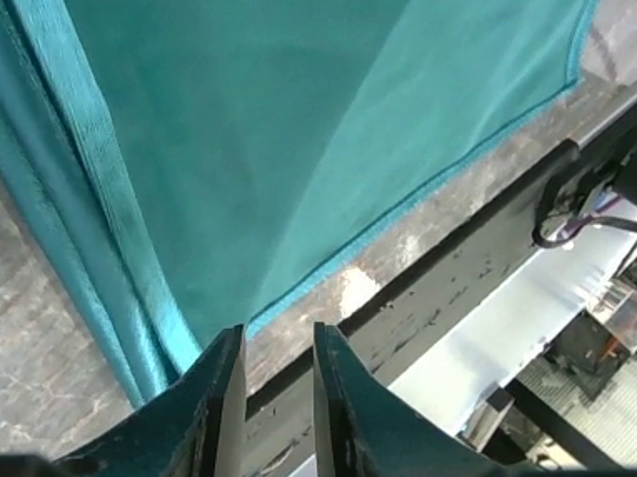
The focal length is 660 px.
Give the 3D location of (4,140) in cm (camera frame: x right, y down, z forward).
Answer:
(-5.9, -1.8, 11.9)

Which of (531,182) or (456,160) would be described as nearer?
(456,160)

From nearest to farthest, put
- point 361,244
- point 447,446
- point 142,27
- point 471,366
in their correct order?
point 447,446, point 142,27, point 361,244, point 471,366

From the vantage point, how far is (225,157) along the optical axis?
0.17 meters

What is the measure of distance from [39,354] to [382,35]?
129 millimetres

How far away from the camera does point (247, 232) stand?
20.2 cm

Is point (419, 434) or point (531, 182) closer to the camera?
point (419, 434)

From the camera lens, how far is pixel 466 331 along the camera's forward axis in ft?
1.67

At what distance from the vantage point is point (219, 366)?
115mm

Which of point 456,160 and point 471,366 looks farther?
point 471,366

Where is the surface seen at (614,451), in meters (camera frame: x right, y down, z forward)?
(1.812, 1.306, 4.047)

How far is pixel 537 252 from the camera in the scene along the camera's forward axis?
20.08 inches

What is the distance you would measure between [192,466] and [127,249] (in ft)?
0.30

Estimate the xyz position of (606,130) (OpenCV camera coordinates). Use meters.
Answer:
(0.185, -0.069, 0.431)

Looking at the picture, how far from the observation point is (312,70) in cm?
17.6

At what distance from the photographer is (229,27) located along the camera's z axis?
144 millimetres

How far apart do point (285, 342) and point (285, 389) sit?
0.156 ft

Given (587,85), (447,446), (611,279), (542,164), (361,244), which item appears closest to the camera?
(447,446)

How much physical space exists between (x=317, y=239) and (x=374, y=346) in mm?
145

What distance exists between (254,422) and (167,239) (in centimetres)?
16.2

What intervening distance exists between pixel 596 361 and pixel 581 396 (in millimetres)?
374

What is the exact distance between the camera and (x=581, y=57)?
314 millimetres

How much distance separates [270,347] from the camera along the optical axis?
0.27 metres
